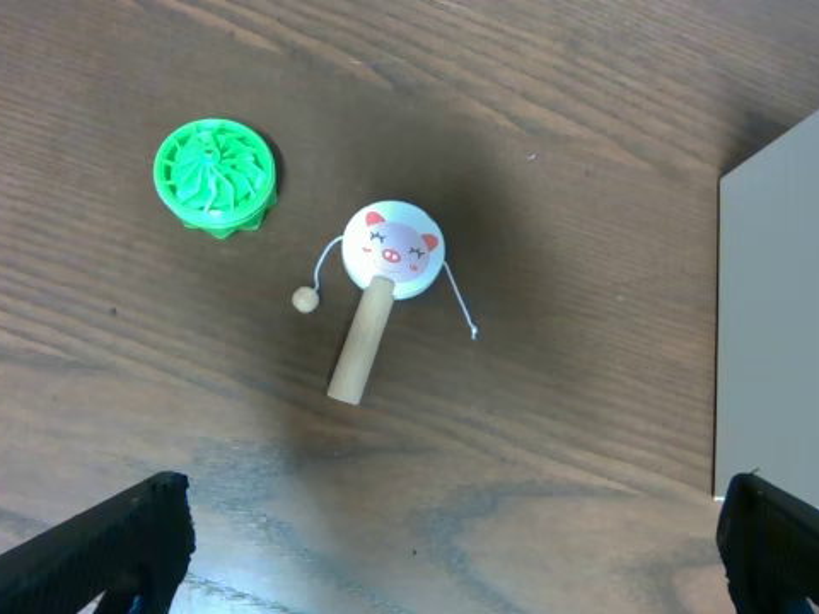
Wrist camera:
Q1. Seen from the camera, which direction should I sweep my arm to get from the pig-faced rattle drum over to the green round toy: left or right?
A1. Left.

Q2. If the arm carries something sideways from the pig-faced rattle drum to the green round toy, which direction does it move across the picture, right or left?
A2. Left.

